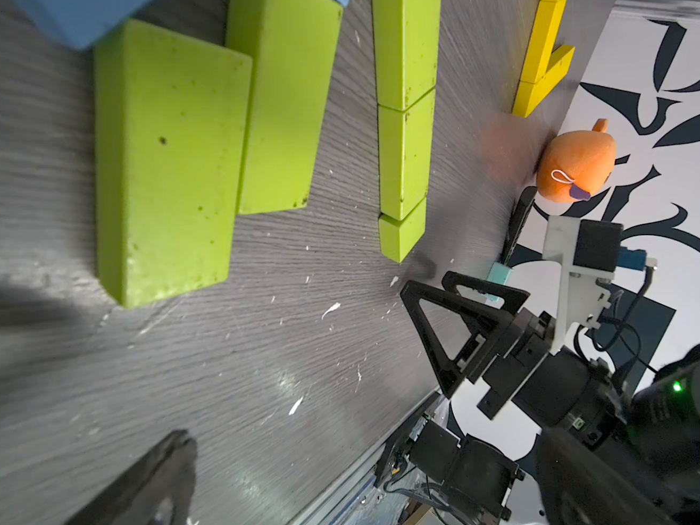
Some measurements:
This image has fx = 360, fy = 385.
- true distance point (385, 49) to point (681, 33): 0.80 meters
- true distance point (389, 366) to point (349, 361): 0.10 meters
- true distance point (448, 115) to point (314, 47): 0.14 meters
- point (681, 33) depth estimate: 0.61 meters
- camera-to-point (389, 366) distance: 0.34 meters
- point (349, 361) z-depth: 0.25 meters
